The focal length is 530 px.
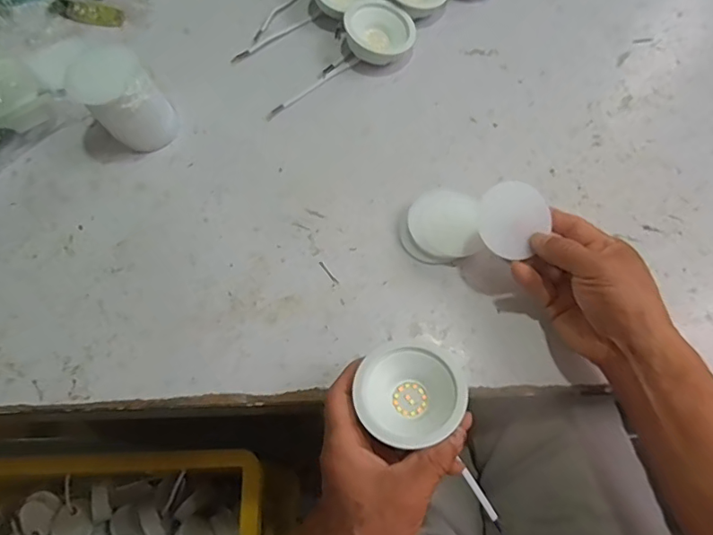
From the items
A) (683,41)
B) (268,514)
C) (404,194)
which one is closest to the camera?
(404,194)

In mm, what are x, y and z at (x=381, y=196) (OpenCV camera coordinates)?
(23, -65, 477)

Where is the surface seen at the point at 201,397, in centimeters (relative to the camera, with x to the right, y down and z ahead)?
(-12.2, 10.2, 41.6)

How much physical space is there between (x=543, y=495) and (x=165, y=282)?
363mm

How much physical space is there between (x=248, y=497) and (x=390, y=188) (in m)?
0.461

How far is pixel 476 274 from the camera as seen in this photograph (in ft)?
1.455

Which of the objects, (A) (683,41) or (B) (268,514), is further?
(B) (268,514)

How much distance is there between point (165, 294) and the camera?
0.450 meters

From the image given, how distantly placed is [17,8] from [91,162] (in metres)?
0.209

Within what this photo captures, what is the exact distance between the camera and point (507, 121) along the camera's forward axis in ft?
1.646

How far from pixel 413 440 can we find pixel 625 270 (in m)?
0.181

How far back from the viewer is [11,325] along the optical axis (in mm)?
444

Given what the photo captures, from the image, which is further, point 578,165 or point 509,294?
point 578,165

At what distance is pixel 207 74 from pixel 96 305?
256mm

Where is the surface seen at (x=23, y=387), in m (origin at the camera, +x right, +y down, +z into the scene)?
(-0.266, 0.096, 0.422)

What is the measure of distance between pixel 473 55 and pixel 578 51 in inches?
4.22

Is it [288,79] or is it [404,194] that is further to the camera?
[288,79]

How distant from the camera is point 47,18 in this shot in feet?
1.857

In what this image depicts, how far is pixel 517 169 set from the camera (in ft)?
1.587

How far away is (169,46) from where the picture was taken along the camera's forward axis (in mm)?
559

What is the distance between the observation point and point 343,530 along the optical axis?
30.9 cm

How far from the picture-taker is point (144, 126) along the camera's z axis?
0.486 m

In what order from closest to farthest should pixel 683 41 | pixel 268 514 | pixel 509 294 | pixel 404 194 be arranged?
pixel 509 294 < pixel 404 194 < pixel 683 41 < pixel 268 514
